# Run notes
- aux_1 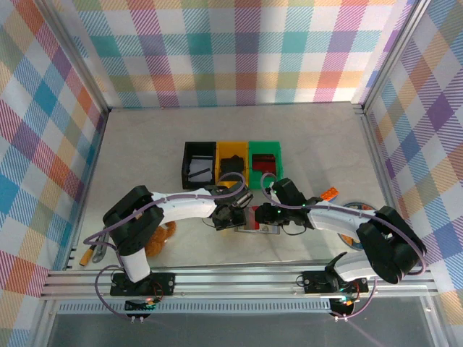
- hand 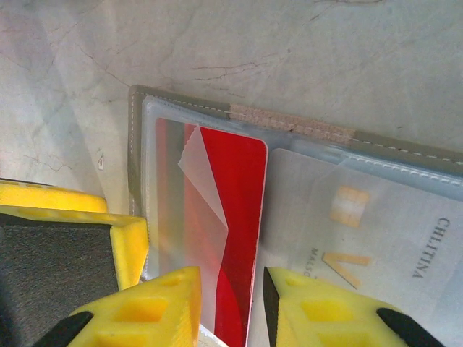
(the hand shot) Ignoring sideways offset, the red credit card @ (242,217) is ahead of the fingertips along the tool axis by 0.013 m.
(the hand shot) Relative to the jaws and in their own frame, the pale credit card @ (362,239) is 0.037 m to the right, 0.020 m up and 0.003 m back.
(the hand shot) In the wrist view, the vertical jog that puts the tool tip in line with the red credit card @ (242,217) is 0.016 m up.
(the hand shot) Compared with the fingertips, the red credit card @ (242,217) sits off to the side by 0.003 m to the right.
